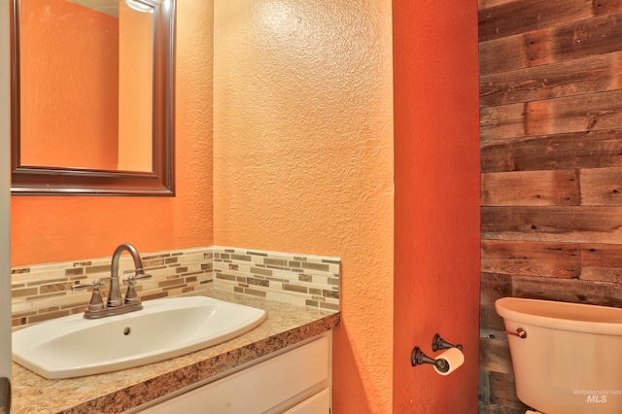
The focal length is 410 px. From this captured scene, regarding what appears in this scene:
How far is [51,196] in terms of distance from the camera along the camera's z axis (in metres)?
1.12

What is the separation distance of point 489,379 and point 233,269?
1.07 metres

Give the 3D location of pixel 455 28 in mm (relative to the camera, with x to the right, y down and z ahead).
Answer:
(505, -625, 1450)

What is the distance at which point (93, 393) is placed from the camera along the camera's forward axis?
0.69 meters

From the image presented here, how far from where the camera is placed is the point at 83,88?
1198mm

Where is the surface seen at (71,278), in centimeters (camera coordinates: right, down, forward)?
(-66, 20, 113)

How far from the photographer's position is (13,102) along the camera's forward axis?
104 centimetres

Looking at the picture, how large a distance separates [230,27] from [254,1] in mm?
131

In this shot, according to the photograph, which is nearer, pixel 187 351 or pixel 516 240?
pixel 187 351

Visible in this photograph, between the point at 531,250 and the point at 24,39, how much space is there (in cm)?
172

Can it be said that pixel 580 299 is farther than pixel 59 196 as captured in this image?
Yes

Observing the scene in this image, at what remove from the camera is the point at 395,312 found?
3.61ft

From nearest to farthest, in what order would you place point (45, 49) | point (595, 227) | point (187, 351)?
point (187, 351) < point (45, 49) < point (595, 227)

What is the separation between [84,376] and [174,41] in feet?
3.58

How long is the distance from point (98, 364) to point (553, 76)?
1.64 metres

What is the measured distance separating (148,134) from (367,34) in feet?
2.48

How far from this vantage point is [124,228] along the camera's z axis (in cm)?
128

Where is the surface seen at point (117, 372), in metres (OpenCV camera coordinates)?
(-0.36, 0.31, 0.77)

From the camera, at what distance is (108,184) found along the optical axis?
1239 mm

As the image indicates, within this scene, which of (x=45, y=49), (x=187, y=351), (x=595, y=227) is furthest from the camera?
(x=595, y=227)

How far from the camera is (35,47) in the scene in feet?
3.59

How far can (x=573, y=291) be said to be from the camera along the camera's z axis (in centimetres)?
145
